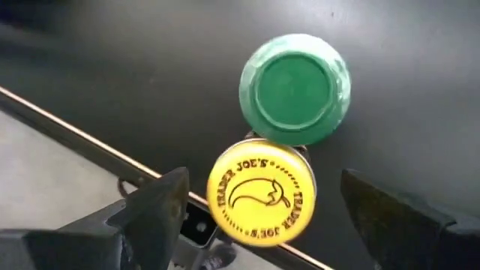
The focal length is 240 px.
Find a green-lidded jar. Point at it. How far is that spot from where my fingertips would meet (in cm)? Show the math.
Where the fingertips would meet: pixel (267, 178), depth ≈ 10.9 cm
Green-lidded jar: pixel (295, 76), depth ≈ 9.0 cm
Forward = object depth - fingertip depth = 9.0 - 10.9 = -1.9 cm
Right of the fingertips ≈ 0.8 cm
Down from the fingertips ≈ -4.1 cm
Straight-line distance = √(forward² + right² + down²) = √((-1.9)² + 0.8² + (-4.1)²) = 4.6 cm
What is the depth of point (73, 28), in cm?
22.9
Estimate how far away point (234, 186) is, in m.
0.098
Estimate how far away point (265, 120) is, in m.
0.095
